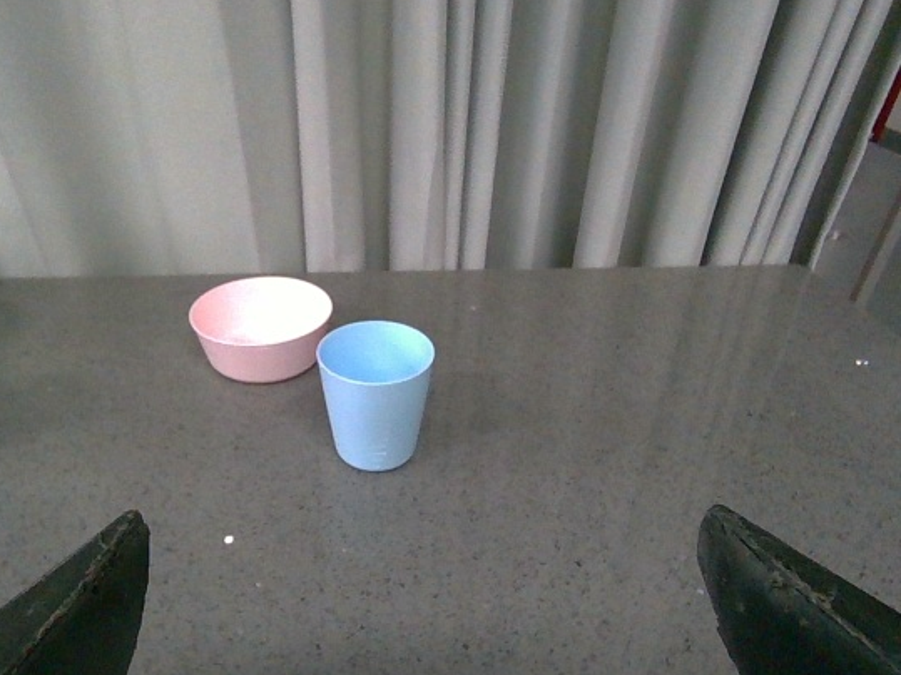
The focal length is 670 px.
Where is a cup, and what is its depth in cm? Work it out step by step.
Location: (375, 365)
Opposite edges: (376, 321), (376, 470)
Apparent size = 470 − 321 = 149 px
Physical size ≈ 10.3 cm
Depth = focal length × physical size / apparent size = 670 × 10.3 / 149 = 46.3 cm
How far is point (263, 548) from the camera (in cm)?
39.8
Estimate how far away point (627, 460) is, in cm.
46.4
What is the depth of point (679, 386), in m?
0.541
